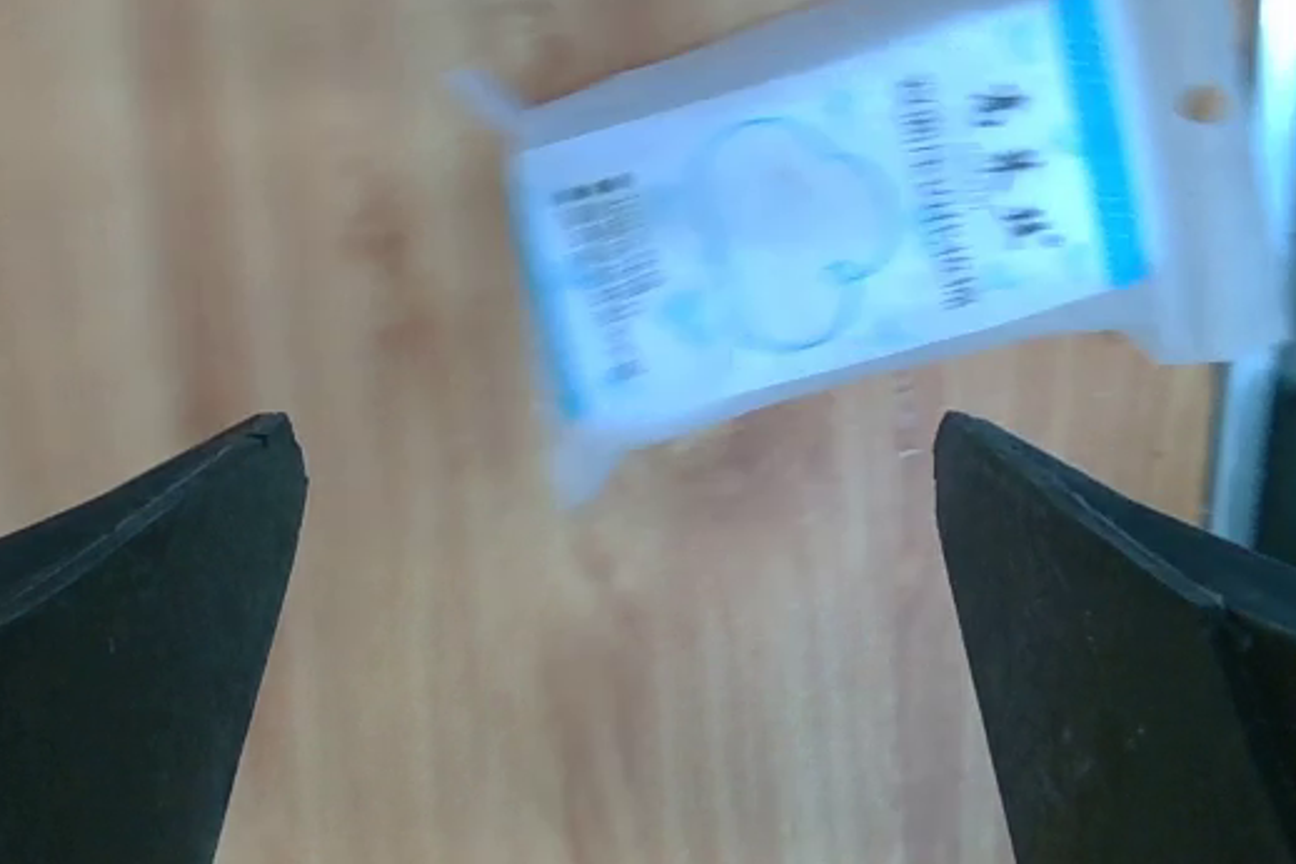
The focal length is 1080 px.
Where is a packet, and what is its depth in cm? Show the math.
Position in the image: (935, 173)
Edge pixels: (526, 268), (1242, 86)
Apparent size = √((1242 - 526)² + (268 - 86)²) = 739 px
Actual size ≈ 15.5 cm
Distance from the camera = focal length × actual size / apparent size = 1080 × 15.5 / 739 = 22.7 cm
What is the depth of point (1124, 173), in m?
0.215
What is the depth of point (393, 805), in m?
0.308
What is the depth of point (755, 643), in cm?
28.5
